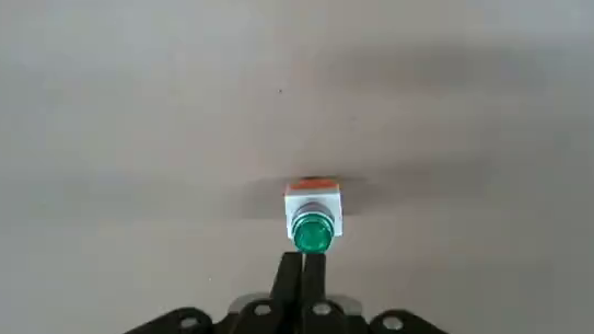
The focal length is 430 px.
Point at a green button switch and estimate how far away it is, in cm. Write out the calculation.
Location: (312, 227)
Edge pixels: (294, 232), (333, 232)
Apparent size = 333 - 294 = 39 px
True size ≈ 2.3 cm
Depth = focal length * true size / apparent size = 430 * 2.3 / 39 = 25.4 cm
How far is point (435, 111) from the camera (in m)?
0.318
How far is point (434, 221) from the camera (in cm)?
33.7
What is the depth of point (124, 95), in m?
0.311
